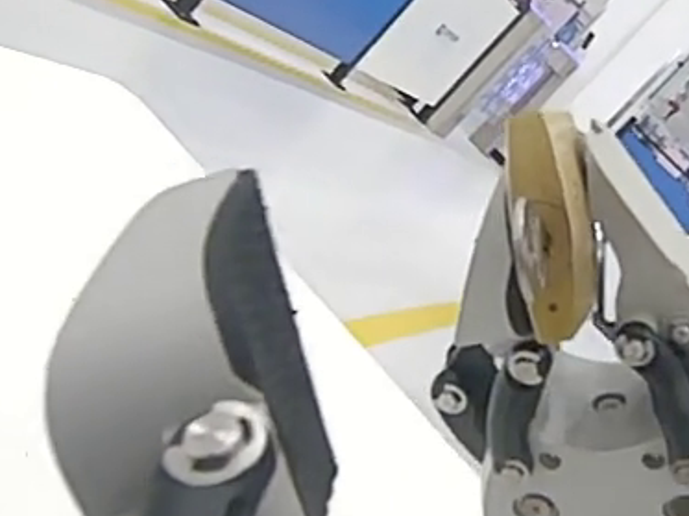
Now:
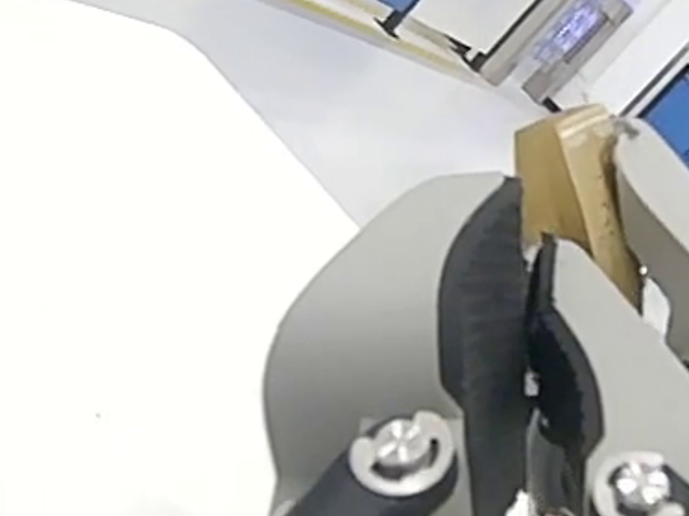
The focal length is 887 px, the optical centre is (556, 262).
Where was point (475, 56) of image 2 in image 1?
[422, 108]
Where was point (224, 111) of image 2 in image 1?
[162, 158]
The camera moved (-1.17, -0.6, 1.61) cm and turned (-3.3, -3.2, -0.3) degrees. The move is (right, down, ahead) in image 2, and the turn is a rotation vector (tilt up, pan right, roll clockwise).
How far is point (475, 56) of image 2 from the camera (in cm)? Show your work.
Same point in image 1: (422, 108)
Lens distortion: small
With the camera's turn undone = (422, 108) rotated by (3.3, 3.2, 0.3) degrees = (472, 55)
Parallax in x = 472 - 475 = -3 px, too small to triangulate
Depth by eye ≈ 558.0 cm
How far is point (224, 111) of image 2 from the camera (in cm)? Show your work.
Same point in image 1: (162, 158)
Lens distortion: small
With the camera's turn undone = (162, 158) rotated by (3.3, 3.2, 0.3) degrees = (218, 107)
Parallax in x = 218 - 224 = -6 px, too small to triangulate
Depth by eye ≈ 66.1 cm
